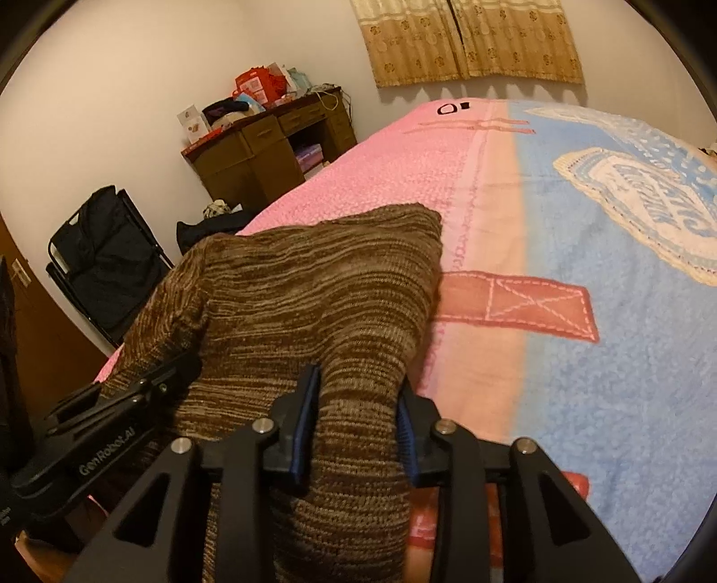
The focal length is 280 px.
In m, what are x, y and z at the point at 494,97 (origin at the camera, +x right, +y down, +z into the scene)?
(0.969, -1.399, 1.253)

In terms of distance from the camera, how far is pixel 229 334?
6.10 inches

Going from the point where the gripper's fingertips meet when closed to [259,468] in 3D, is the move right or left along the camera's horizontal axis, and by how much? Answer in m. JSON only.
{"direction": "left", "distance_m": 0.025}

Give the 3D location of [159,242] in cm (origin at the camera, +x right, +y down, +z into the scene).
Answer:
(-116.2, -38.2, 134.1)

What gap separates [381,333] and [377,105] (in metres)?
2.219

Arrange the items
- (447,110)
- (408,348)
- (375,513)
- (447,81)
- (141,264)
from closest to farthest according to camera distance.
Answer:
(375,513) < (408,348) < (447,110) < (141,264) < (447,81)

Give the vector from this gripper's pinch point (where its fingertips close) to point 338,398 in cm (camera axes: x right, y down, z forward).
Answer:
(-0.5, -0.5, -3.9)

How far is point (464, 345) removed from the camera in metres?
0.119

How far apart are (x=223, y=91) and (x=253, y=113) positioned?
0.486 meters

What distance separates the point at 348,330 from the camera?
11.2 cm

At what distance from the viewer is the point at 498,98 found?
124.4cm

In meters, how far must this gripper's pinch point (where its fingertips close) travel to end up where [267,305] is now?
0.068

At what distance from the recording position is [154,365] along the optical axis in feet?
0.423

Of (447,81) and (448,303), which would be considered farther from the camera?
(447,81)

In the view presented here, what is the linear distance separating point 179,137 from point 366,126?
1.421 metres

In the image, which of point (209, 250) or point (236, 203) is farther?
point (236, 203)

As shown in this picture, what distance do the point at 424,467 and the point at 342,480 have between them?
2.5cm

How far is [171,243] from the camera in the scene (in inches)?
55.63

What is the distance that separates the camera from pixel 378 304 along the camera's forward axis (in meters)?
0.115

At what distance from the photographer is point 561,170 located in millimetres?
210

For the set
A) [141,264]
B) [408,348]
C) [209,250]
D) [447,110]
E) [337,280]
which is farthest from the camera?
[141,264]

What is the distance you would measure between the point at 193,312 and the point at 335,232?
11.0cm

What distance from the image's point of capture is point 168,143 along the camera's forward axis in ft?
3.931

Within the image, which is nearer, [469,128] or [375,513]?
[375,513]

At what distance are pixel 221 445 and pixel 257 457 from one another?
0.015 m

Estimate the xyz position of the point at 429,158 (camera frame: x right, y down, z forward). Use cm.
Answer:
(9.9, -18.4, 30.1)

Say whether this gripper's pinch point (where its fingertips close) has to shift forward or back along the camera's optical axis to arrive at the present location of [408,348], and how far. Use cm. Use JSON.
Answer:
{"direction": "back", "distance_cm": 2.5}
